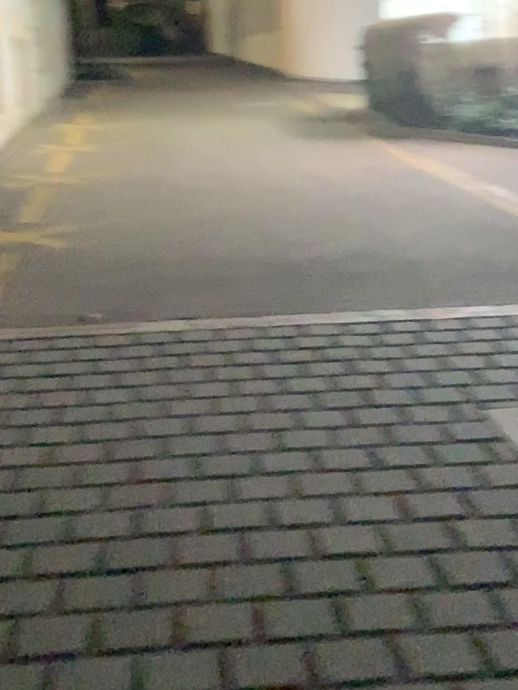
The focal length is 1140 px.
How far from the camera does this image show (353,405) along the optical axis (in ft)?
14.3

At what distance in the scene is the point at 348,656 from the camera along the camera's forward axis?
2.69 metres

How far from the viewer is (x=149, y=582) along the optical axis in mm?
3049

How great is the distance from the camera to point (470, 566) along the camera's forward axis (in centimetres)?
311

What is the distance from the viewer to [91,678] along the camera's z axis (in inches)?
103

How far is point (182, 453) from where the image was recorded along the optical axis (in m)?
3.92

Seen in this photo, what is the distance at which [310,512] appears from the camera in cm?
346

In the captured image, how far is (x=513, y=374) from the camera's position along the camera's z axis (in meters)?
4.68
